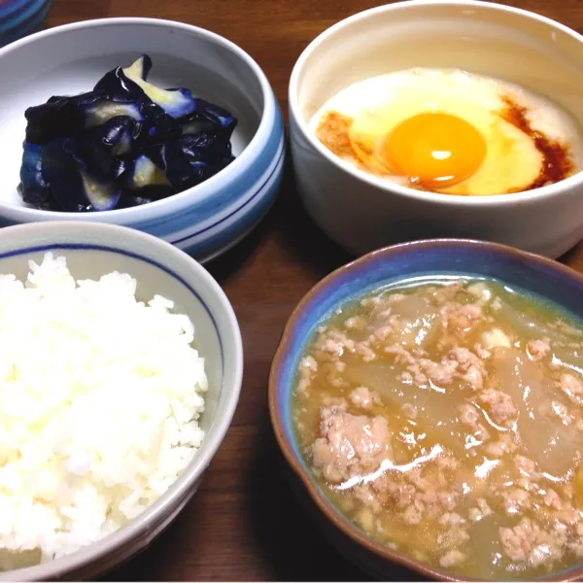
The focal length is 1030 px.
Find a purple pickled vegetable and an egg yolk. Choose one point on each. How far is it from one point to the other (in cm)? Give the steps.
Purple pickled vegetable: at (120, 144), depth ≈ 36.1 cm
Egg yolk: at (433, 149), depth ≈ 38.4 cm
Gap in the image plane ≈ 11.3 cm
Depth gap = 38.4 - 36.1 = 2.3 cm
Distance = sqrt(gap in the image plane^2 + depth gap^2) = sqrt(11.3^2 + 2.3^2) = 11.5 cm
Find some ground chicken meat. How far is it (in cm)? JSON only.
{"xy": [350, 443], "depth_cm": 29.9}
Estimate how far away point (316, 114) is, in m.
0.402
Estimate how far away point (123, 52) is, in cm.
43.2
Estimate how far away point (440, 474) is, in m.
0.297
